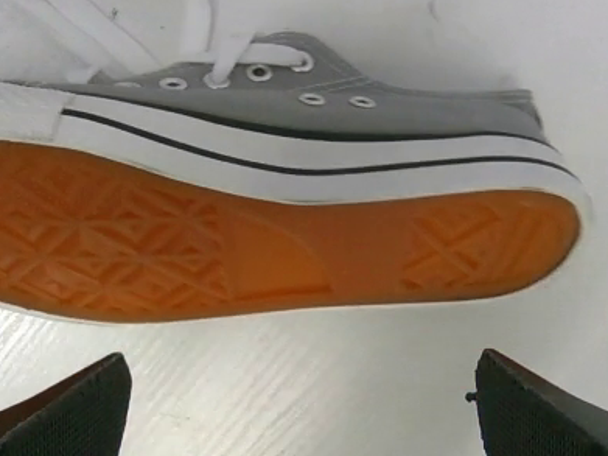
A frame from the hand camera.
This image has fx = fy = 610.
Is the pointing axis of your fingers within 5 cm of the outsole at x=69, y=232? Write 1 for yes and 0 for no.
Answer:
0
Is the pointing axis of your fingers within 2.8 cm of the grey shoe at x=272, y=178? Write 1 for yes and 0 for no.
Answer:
1
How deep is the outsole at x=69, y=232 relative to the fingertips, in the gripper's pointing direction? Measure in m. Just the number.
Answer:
0.051
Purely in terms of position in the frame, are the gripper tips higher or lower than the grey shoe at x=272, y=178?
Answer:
lower
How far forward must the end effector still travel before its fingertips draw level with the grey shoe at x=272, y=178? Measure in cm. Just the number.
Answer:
6.0
